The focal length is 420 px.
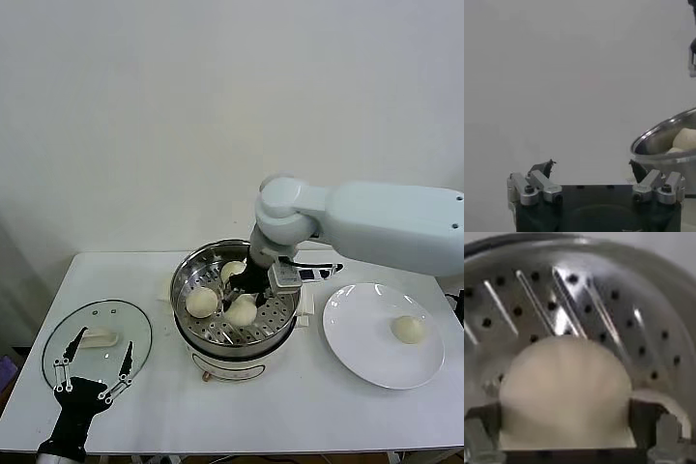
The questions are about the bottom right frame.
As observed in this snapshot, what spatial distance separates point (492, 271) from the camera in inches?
11.06

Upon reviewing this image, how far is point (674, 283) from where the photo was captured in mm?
262

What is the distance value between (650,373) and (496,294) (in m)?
0.136

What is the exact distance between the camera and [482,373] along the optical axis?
298 millimetres

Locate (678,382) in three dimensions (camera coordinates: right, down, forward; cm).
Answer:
(7.9, 2.7, 34.8)

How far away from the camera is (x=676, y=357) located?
13.45 inches

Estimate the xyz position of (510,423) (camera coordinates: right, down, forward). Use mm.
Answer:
(-38, 41, 232)

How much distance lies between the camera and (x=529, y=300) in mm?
294

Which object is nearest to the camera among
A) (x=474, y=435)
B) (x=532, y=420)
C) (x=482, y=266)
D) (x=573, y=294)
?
(x=474, y=435)

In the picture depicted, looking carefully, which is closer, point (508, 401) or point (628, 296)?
point (508, 401)

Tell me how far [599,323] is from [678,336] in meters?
0.067

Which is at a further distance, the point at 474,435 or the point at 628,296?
the point at 628,296

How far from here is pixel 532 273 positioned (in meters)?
0.289

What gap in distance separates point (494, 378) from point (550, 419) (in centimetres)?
8.7

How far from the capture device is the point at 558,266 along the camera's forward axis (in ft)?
0.957

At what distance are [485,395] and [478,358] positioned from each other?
28mm

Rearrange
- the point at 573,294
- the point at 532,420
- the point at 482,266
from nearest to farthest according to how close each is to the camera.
the point at 532,420
the point at 482,266
the point at 573,294

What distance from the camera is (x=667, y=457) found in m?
0.160

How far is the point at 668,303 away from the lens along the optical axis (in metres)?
0.318

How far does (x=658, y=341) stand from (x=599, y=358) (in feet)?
0.349

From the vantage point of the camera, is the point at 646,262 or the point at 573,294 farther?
the point at 573,294

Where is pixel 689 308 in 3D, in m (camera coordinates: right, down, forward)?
(0.077, -0.029, 0.303)

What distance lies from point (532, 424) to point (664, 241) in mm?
318
